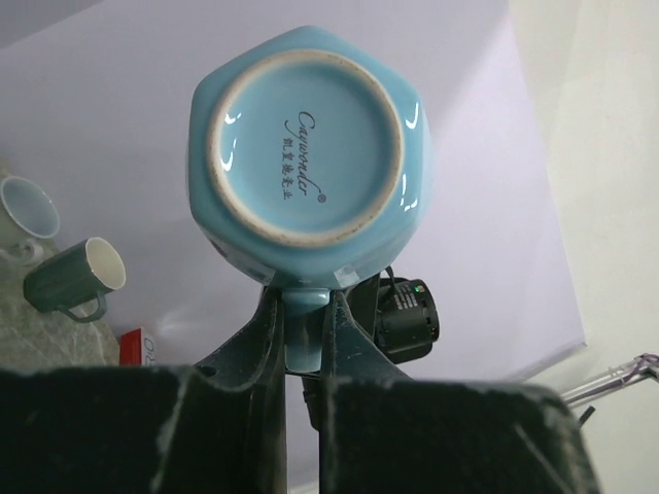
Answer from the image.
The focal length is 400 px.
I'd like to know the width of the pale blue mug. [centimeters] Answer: Somewhere near 6.7cm.
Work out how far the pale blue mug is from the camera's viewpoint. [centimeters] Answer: Its depth is about 10.7cm.
